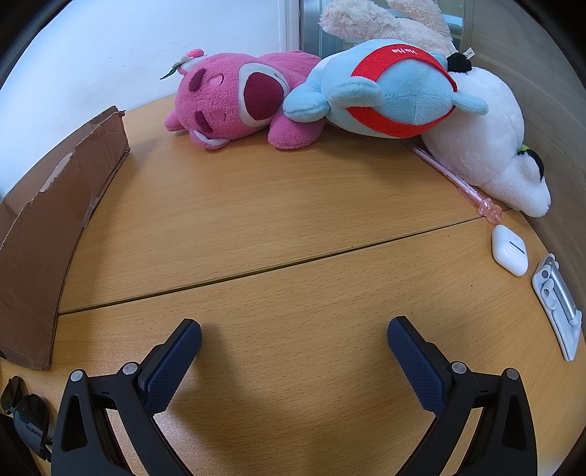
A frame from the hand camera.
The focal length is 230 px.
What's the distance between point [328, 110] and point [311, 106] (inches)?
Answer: About 0.6 in apart.
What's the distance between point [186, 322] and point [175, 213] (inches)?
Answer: About 4.2 in apart.
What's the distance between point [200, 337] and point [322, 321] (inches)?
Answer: About 2.6 in apart.
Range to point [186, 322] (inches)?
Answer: It's about 4.0 in away.
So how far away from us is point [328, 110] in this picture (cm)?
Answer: It's roughly 15.9 cm from the lens.
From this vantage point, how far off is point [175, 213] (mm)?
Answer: 169 mm.
